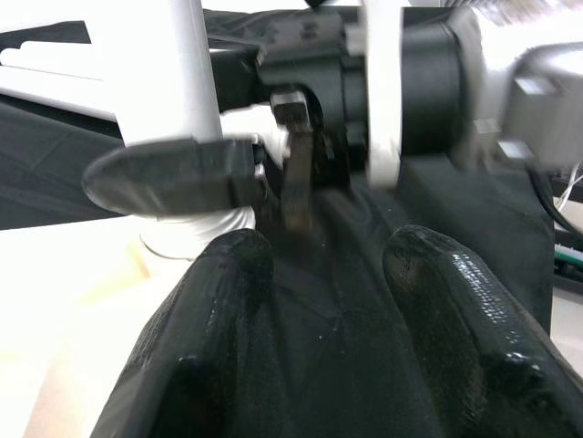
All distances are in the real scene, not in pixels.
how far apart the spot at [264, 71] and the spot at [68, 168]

238 millimetres.

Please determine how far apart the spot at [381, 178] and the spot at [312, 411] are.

105 millimetres.

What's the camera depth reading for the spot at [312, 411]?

160 millimetres.

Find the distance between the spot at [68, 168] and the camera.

289 millimetres.

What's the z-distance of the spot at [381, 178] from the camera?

129 millimetres.

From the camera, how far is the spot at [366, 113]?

118 millimetres.

